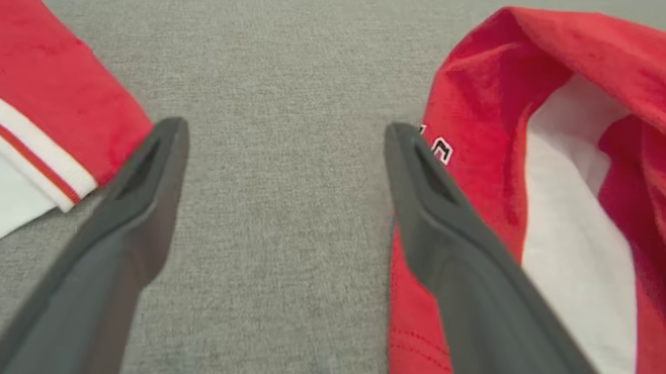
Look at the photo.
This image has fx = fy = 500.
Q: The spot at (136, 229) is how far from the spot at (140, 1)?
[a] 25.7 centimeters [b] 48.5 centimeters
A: [a]
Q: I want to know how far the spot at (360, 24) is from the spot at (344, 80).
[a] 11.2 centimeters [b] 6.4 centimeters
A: [b]
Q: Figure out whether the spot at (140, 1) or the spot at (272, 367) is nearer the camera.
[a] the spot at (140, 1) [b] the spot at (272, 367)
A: [b]
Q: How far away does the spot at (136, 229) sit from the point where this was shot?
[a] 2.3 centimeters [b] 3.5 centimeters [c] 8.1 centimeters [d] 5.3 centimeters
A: [c]
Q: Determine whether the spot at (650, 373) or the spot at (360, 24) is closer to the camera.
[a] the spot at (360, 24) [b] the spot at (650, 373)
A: [b]
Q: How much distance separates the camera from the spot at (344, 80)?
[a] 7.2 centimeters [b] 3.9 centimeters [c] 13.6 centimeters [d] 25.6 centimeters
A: [d]
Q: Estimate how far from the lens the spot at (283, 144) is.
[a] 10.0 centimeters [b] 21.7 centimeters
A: [b]
